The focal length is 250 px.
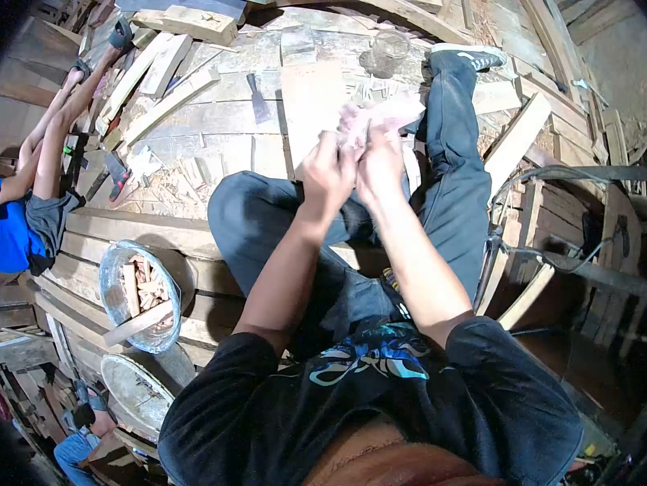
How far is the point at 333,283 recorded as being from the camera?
445 mm

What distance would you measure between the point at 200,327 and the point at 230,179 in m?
0.442

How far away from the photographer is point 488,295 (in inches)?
27.25

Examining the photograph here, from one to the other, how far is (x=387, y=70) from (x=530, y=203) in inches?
25.30

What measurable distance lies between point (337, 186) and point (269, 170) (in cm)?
39.3

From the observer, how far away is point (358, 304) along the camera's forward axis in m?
0.431

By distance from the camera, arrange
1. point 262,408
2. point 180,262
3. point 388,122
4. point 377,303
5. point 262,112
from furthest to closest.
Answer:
point 262,112 > point 180,262 > point 377,303 > point 388,122 > point 262,408

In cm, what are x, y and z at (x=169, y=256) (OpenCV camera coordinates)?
(-37.5, 3.3, 51.9)

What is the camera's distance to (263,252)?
0.421 m

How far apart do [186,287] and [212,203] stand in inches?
9.50

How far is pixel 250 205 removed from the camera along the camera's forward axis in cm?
40.2

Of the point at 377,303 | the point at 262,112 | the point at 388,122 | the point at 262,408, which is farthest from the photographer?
the point at 262,112

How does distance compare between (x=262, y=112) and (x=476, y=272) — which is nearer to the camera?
(x=476, y=272)

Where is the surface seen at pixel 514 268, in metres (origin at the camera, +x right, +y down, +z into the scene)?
(0.642, 0.089, 0.649)

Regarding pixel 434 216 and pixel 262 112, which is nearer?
pixel 434 216

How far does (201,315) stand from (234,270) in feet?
0.902

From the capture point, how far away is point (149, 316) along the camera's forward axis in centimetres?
43.7

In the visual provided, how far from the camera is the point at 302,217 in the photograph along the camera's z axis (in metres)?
0.362

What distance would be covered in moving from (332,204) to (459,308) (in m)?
0.242

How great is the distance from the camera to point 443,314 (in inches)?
12.68

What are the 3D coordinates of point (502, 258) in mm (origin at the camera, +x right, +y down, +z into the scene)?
(595, 54, 667)

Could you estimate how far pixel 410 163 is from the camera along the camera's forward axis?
0.554 m

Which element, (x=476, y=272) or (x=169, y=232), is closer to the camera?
(x=476, y=272)
